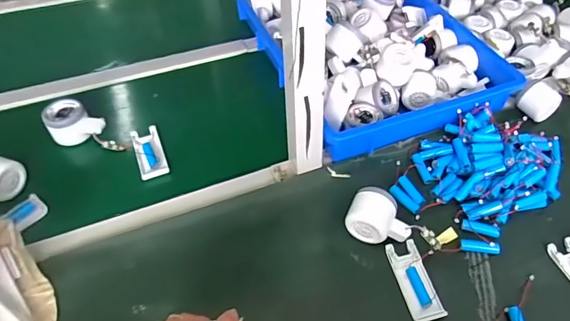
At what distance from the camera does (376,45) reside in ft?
2.46

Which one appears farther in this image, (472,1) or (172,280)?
(472,1)

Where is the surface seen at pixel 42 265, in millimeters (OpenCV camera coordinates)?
(-296, 129, 591)

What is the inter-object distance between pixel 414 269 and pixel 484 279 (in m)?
0.09

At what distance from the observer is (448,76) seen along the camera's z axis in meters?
0.75

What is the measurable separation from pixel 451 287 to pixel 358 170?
21.5 centimetres

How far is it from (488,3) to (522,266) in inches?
25.93

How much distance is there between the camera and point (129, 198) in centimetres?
68.7

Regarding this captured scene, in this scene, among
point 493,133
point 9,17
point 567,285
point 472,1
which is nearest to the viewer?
point 567,285

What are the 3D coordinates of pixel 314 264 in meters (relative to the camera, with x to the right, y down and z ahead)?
(0.040, 0.137, 0.592)

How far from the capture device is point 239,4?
938 mm

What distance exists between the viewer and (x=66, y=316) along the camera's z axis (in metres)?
0.56

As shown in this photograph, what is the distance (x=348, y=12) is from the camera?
2.917ft

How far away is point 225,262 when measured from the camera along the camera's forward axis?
0.58 meters

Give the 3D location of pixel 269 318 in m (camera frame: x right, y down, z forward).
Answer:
(-0.017, 0.191, 0.557)

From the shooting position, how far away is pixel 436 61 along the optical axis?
31.75 inches

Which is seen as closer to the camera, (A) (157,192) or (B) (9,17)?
(A) (157,192)

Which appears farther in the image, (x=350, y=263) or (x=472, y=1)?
(x=472, y=1)

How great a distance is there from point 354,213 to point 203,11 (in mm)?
887

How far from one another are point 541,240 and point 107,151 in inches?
26.48

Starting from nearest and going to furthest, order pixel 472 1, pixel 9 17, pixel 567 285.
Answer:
pixel 567 285 → pixel 472 1 → pixel 9 17

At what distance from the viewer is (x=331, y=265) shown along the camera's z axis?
1.934 ft

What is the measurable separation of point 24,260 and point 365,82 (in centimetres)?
53.6
